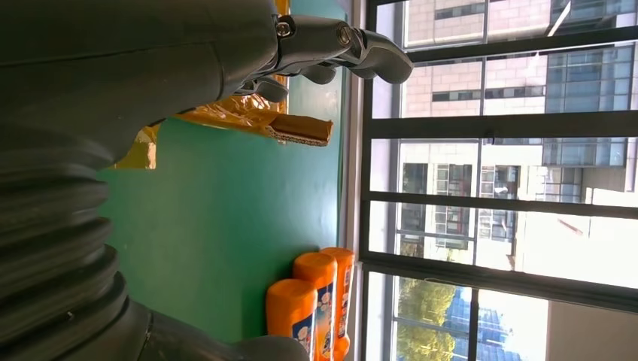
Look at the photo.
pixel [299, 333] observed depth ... 42 cm
